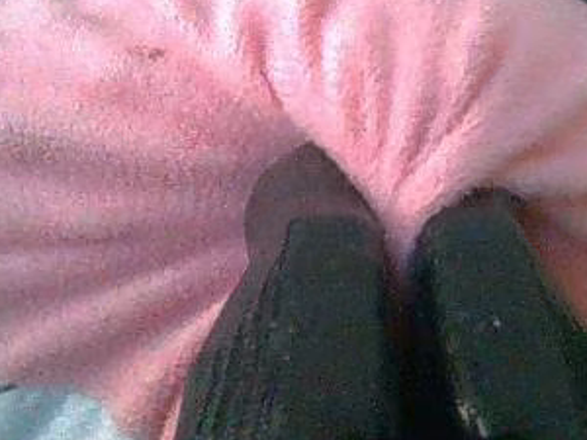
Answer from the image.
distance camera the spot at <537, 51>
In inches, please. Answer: 3.8
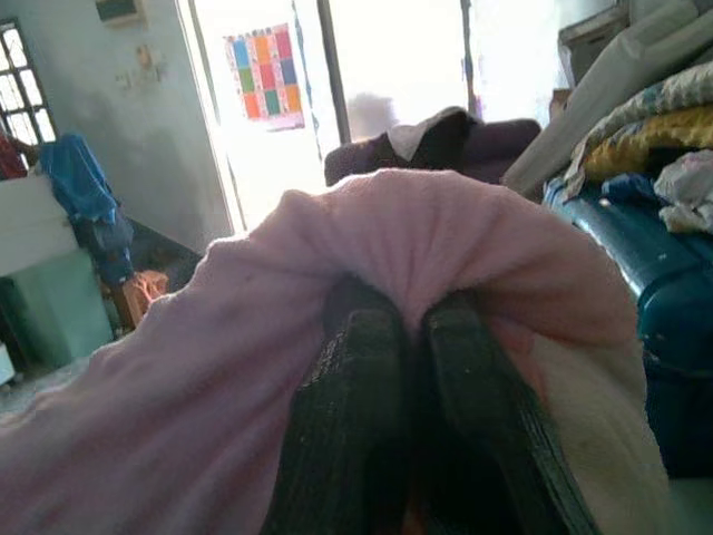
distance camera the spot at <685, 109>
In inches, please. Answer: 28.8
